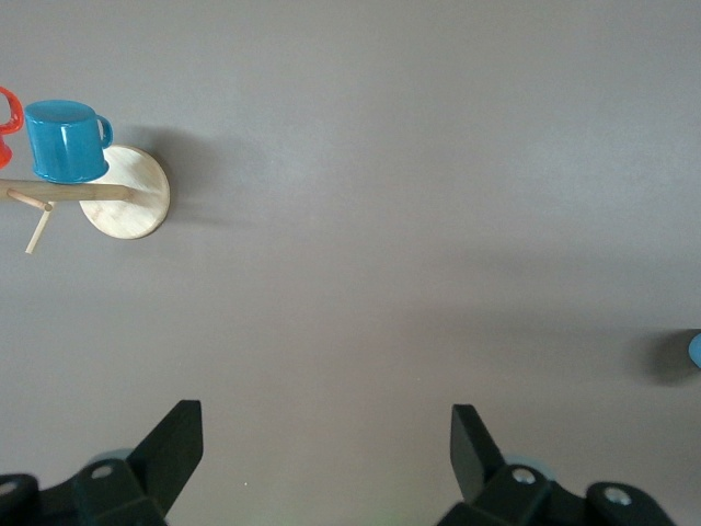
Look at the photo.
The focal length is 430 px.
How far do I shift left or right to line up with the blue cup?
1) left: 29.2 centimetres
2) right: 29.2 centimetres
1)

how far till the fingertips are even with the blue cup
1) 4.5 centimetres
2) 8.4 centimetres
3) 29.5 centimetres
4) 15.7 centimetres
3)

